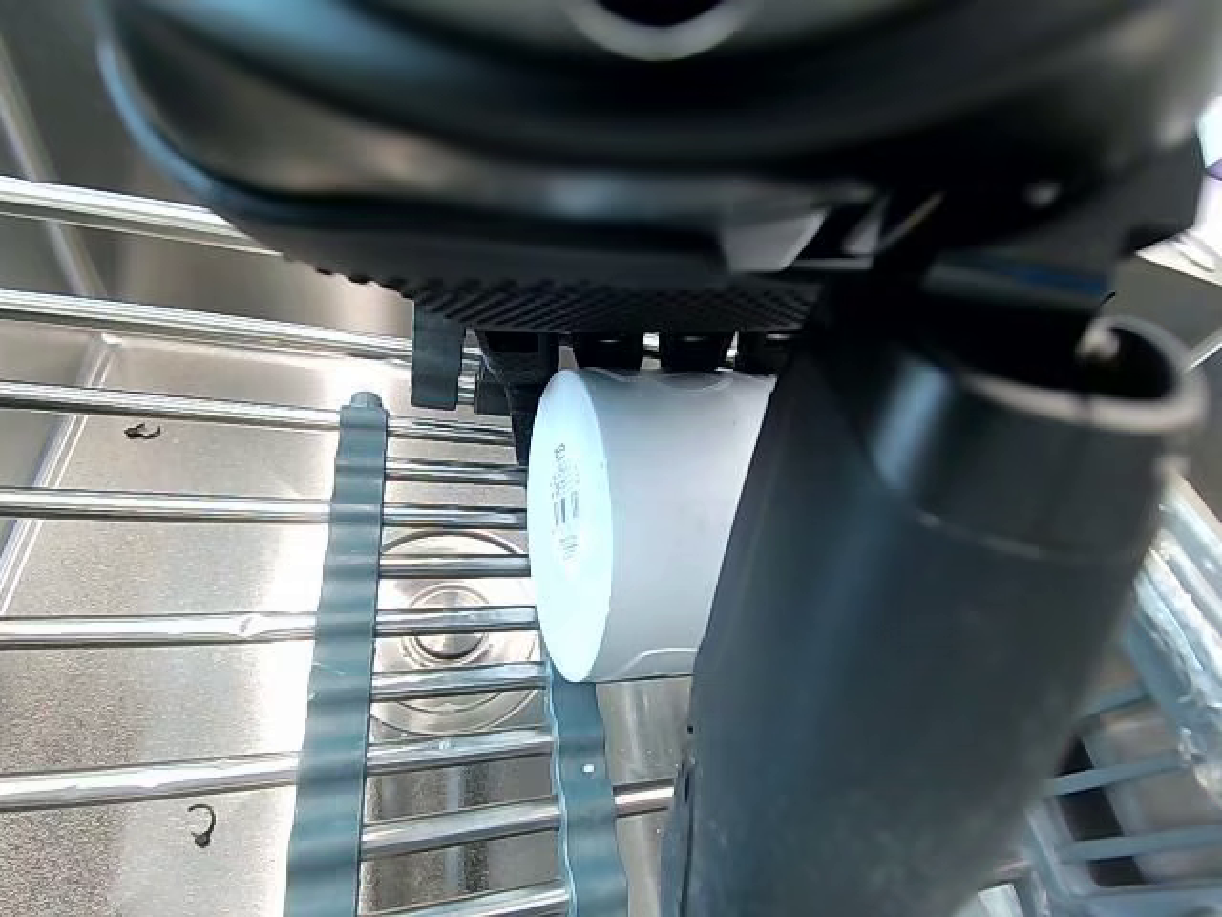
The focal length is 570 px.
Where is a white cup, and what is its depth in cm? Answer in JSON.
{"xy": [638, 453], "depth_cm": 9.3}
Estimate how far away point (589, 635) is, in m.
0.102
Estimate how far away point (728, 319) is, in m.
0.074
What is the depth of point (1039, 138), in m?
0.039
